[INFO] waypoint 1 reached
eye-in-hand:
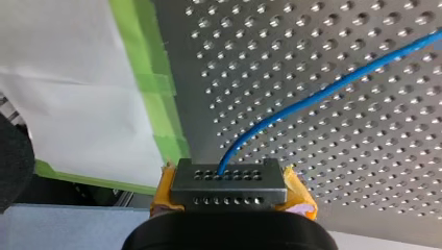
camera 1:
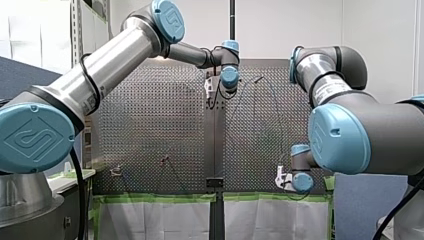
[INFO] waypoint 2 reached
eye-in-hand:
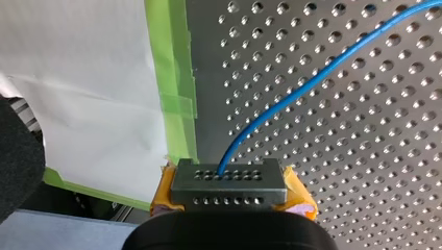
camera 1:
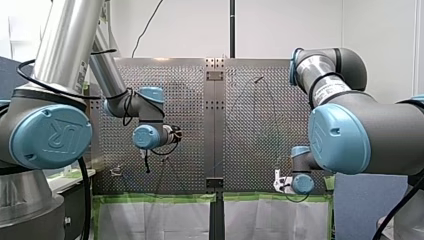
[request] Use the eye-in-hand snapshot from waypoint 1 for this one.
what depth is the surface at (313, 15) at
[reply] 0.234 m
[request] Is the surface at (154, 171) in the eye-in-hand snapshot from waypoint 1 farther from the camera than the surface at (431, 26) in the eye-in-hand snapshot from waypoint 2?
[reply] yes
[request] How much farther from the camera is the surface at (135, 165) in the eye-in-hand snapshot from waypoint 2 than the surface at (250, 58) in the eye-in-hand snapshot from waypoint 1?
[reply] 0.169 m
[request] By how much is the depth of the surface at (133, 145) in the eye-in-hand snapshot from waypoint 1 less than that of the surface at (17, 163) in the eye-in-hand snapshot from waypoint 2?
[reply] 0.082 m
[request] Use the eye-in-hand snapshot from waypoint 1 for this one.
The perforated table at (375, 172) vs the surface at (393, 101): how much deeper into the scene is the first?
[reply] 0.064 m
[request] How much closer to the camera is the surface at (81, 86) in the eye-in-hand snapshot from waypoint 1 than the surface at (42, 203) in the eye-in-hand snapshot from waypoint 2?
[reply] 0.432 m
